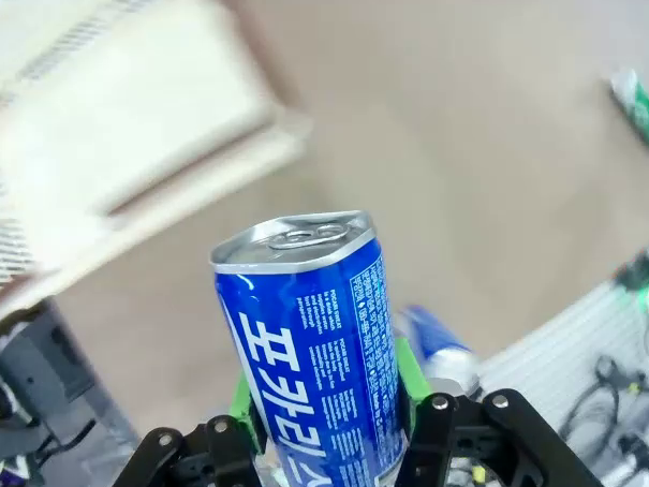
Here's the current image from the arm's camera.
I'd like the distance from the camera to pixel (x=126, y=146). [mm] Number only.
410
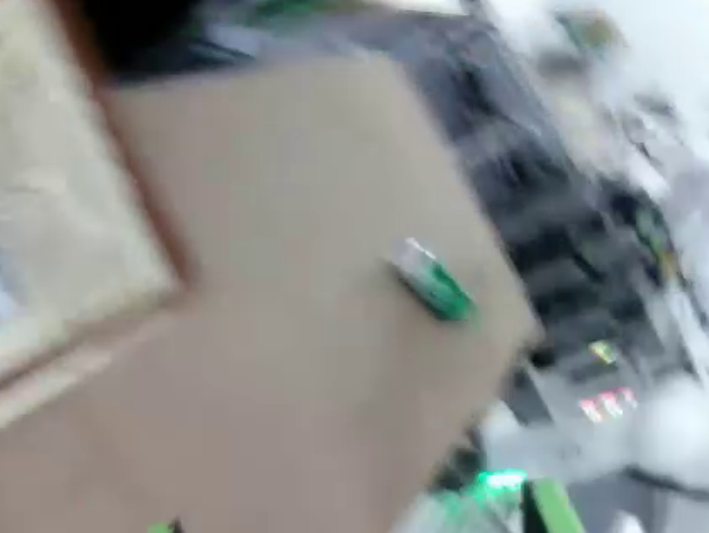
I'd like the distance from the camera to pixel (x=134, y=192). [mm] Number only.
344
